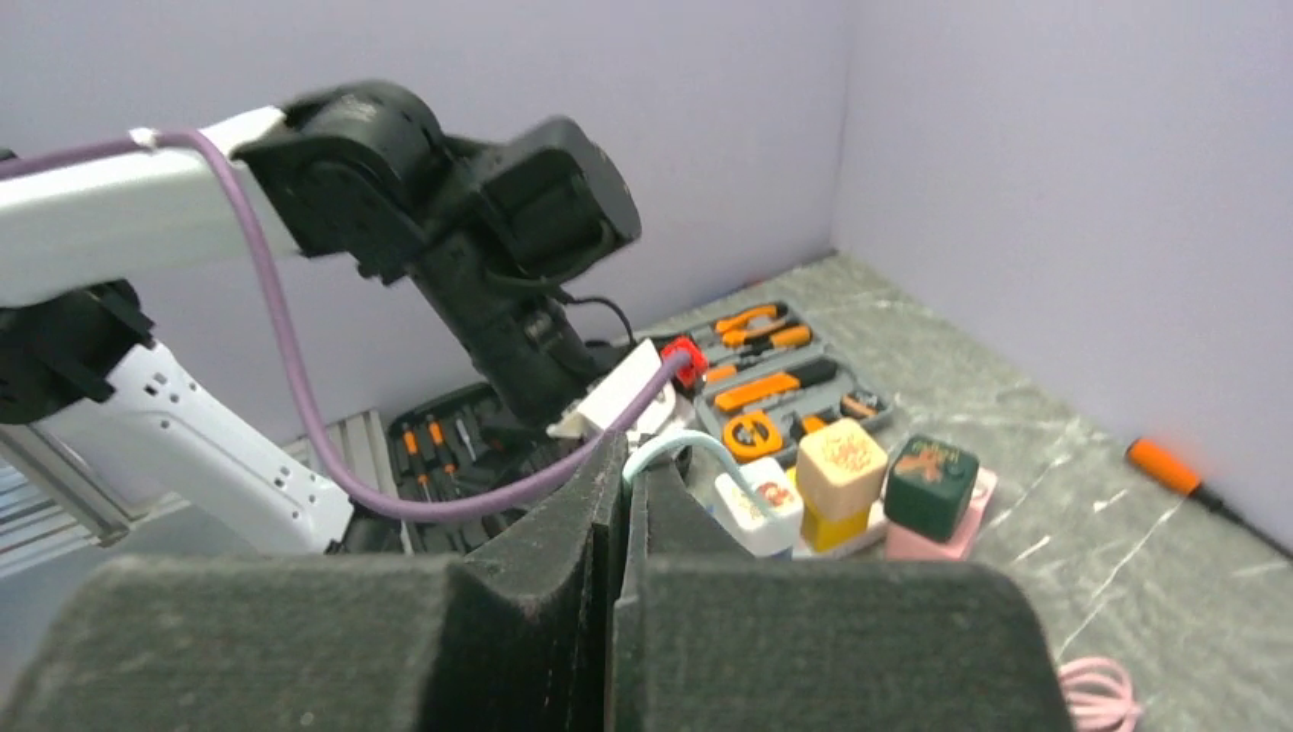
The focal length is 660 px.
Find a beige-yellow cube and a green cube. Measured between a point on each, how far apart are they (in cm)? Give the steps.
Beige-yellow cube: pixel (842, 464), depth ≈ 53.4 cm
Green cube: pixel (930, 468), depth ≈ 52.4 cm
Gap across the image ≈ 6.8 cm
Depth gap = 53.4 - 52.4 = 1.0 cm
Distance = √(gap across the image² + depth gap²) = √(6.8² + 1.0²) = 6.9 cm
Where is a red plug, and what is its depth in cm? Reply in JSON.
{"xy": [688, 374], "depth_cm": 31.9}
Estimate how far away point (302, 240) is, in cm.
30.9
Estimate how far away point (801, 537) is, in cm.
61.2
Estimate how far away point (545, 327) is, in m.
0.352
